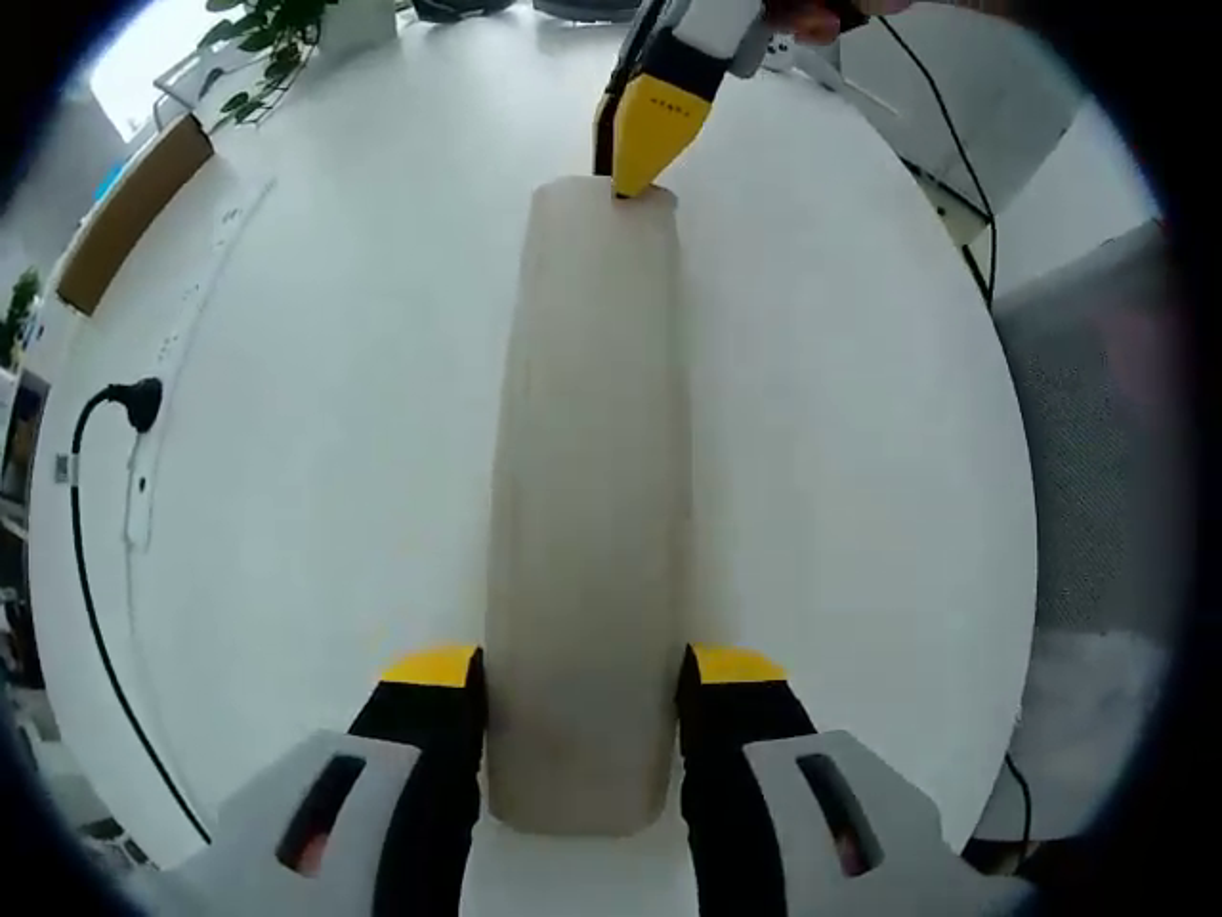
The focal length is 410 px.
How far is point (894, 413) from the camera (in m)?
0.15
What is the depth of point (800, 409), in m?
0.15
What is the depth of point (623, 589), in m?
0.10
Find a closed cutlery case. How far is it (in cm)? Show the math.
Pixel: (583, 497)
Opposite edges: (492, 500), (690, 512)
Apparent size = sqrt((690 - 492)**2 + (512 - 500)**2) = 198 px
Physical size ~ 5.2 cm
Depth = focal length * physical size / apparent size = 410 * 5.2 / 198 = 10.8 cm
